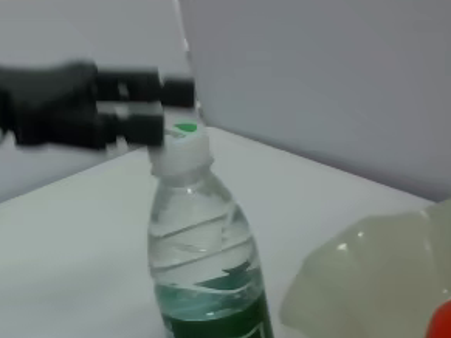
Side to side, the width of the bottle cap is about 1.2 in.
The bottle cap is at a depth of 18.4 in.
